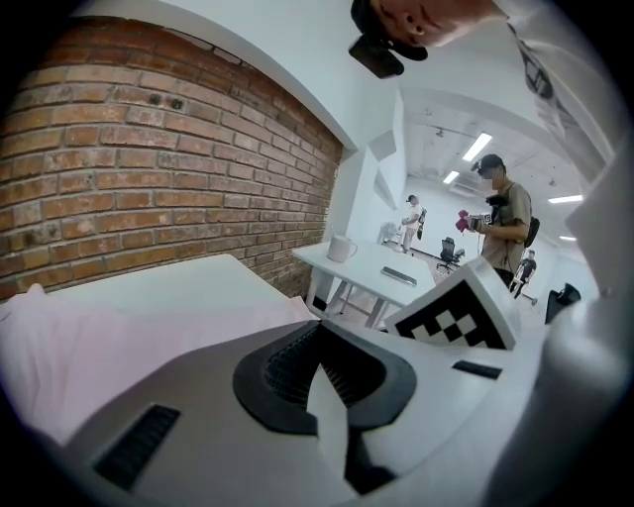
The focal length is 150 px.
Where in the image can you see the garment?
(119, 347)

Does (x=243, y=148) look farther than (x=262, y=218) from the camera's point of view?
No

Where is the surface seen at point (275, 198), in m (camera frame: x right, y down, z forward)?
(-0.184, -0.238, 0.642)

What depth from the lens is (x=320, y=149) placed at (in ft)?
2.459

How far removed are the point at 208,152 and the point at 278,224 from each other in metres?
0.433

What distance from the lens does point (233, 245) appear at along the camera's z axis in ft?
1.790

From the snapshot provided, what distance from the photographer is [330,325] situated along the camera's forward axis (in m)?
0.096

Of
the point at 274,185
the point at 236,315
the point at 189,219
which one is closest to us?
the point at 236,315

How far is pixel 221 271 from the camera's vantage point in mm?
293

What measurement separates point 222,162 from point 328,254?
487mm

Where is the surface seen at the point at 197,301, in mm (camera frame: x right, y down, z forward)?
(-200, 85, 206)

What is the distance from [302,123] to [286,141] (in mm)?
141

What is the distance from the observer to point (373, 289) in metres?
0.426

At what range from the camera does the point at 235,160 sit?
16.74 inches

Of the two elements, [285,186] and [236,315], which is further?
[285,186]

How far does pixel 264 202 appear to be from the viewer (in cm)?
59.7

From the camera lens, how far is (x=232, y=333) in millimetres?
182

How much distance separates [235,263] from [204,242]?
22.3cm
